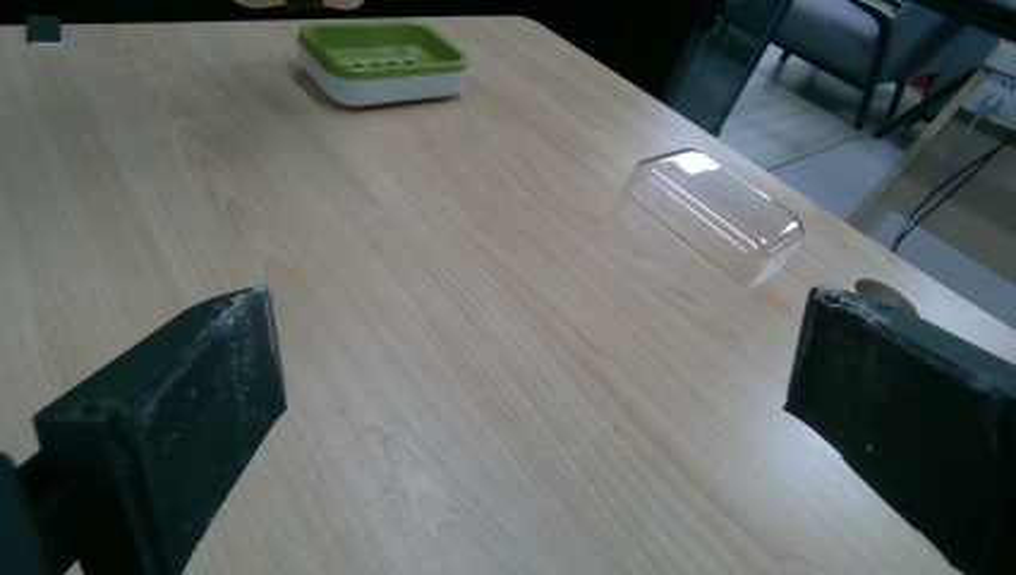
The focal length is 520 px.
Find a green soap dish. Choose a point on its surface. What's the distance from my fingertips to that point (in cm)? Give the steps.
Where the fingertips would meet: pixel (548, 317), depth ~ 11.2 cm
Green soap dish: pixel (389, 75), depth ~ 42.3 cm
Ahead = object depth - fingertip depth = 42.3 - 11.2 = 31.1 cm
Right of the fingertips ~ -10.5 cm
Down from the fingertips ~ -17.9 cm
Straight-line distance = sqrt(ahead**2 + right**2 + down**2) = sqrt(31.1**2 + (-10.5)**2 + (-17.9)**2) = 37.4 cm
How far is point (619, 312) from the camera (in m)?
0.330
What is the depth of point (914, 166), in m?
1.472
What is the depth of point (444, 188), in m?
0.382
